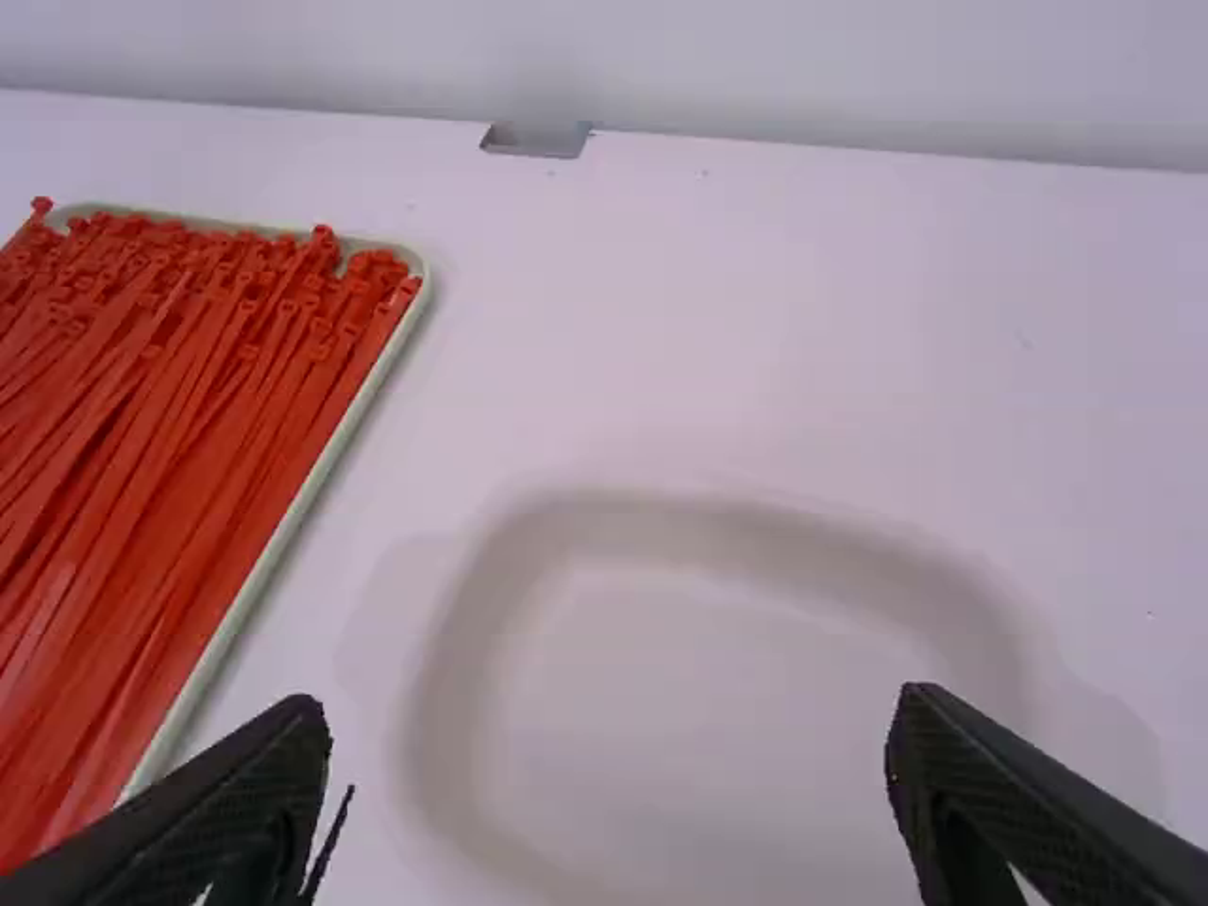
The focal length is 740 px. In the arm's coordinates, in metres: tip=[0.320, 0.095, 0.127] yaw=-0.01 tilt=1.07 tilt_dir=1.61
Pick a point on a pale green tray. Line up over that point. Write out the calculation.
Pale green tray: pixel (304, 499)
Where the gripper would land: (661, 874)
Offset right in the picture ≈ -0.141 m
Offset up in the picture ≈ 0.137 m
Picture right, in the arm's axes = (cos(yaw), sin(yaw)) = (cos(-0.01), sin(-0.01)) = (1.000, -0.010)
Picture up, in the arm's axes = (-sin(yaw), cos(yaw)) = (0.010, 1.000)
Move = offset right * picture right + offset up * picture up = -0.141 * (1.000, -0.010) + 0.137 * (0.010, 1.000) = (-0.140, 0.138) m
New position = tip + move = (0.320, 0.095) + (-0.140, 0.138) = (0.180, 0.233) m
Length of the move = sqrt((-0.140)^2 + 0.138^2) = 0.197 m
Lined up before the move (within 0.02 m)? 0.197 >= 0.02, so no
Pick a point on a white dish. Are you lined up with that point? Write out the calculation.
White dish: pixel (737, 661)
Where the gripper would land: (661, 874)
Offset right in the picture ≈ 0.029 m
Offset up in the picture ≈ 0.065 m
Picture right, in the arm's axes = (cos(yaw), sin(yaw)) = (cos(-0.01), sin(-0.01)) = (1.000, -0.010)
Picture up, in the arm's axes = (-sin(yaw), cos(yaw)) = (0.010, 1.000)
Move = offset right * picture right + offset up * picture up = 0.029 * (1.000, -0.010) + 0.065 * (0.010, 1.000) = (0.030, 0.065) m
New position = tip + move = (0.320, 0.095) + (0.030, 0.065) = (0.350, 0.160) m
Length of the move = sqrt(0.030^2 + 0.065^2) = 0.072 m
Lined up (within 0.02 m)? 0.072 >= 0.02, so no
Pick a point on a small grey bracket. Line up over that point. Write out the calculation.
Small grey bracket: pixel (538, 138)
Where the gripper would land: (661, 874)
Offset right in the picture ≈ -0.059 m
Offset up in the picture ≈ 0.406 m
Picture right, in the arm's axes = (cos(yaw), sin(yaw)) = (cos(-0.01), sin(-0.01)) = (1.000, -0.010)
Picture up, in the arm's axes = (-sin(yaw), cos(yaw)) = (0.010, 1.000)
Move = offset right * picture right + offset up * picture up = -0.059 * (1.000, -0.010) + 0.406 * (0.010, 1.000) = (-0.055, 0.407) m
New position = tip + move = (0.320, 0.095) + (-0.055, 0.407) = (0.265, 0.502) m
Length of the move = sqrt((-0.055)^2 + 0.407^2) = 0.411 m
Lined up before the move (within 0.02 m)? 0.411 >= 0.02, so no
